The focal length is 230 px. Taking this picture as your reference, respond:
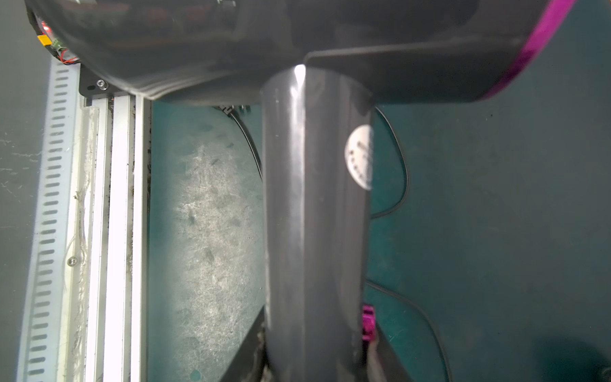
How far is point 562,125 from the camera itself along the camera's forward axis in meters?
0.323

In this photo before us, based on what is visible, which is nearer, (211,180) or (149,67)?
(149,67)

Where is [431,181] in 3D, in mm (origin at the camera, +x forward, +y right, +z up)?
(307, 171, 12)

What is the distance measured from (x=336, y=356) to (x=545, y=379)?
1.223 ft

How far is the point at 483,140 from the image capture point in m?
0.318

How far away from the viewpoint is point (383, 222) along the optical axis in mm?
298

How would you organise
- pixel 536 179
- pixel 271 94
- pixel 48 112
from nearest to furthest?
pixel 271 94 < pixel 536 179 < pixel 48 112

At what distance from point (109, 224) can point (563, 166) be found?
24.33 inches

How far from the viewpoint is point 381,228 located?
29.6 cm

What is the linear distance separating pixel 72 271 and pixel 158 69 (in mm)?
351

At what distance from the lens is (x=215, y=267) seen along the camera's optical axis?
289 millimetres

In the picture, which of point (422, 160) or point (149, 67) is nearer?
point (149, 67)

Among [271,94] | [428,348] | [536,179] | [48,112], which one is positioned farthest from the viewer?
[48,112]

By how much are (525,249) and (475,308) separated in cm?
9.9

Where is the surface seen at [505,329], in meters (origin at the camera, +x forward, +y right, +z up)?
(0.273, 0.240, -0.155)

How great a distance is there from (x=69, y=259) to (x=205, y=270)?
0.166m

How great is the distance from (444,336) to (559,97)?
0.368m

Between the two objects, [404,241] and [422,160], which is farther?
[422,160]

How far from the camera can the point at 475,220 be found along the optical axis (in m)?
0.297

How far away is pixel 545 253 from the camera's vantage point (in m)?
0.289

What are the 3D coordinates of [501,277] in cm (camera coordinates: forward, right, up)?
(28.4, 24.6, -10.1)

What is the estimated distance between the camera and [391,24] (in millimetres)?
51

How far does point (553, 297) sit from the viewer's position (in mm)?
279
